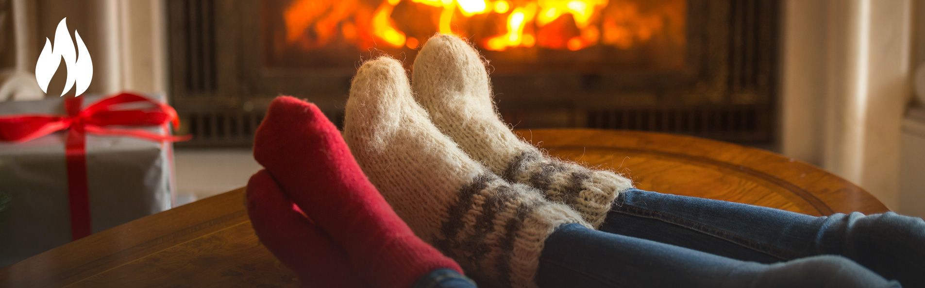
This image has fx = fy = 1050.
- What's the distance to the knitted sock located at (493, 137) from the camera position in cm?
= 109.9
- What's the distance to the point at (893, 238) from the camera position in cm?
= 85.5
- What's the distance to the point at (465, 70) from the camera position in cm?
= 119.7
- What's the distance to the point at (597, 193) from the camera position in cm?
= 98.4
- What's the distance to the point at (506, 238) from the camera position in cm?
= 92.0
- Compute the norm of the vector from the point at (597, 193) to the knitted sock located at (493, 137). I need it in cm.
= 15.8
